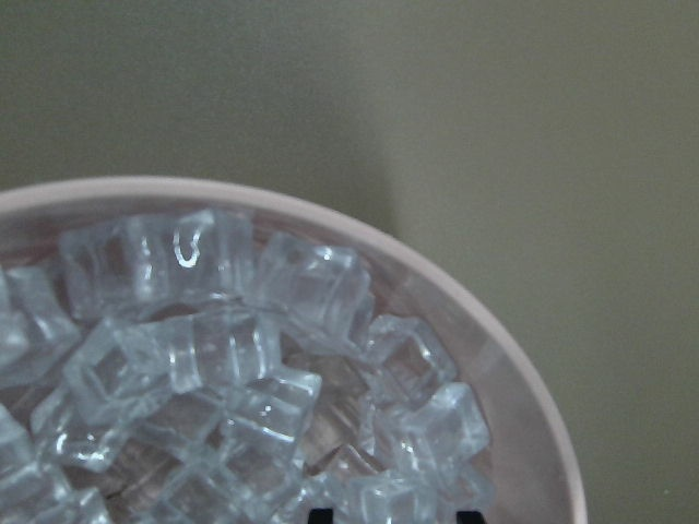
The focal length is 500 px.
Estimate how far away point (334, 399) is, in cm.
17.3
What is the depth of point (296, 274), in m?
0.134
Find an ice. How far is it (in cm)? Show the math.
Location: (132, 264)
Edges: (66, 277), (251, 243)
Size in pixels = √((251 - 66)² + (277 - 243)²) = 188 px
Physical size ≈ 4.7 cm
Depth = focal length × physical size / size in pixels = 500 × 4.7 / 188 = 12.5 cm
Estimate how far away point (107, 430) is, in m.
0.148
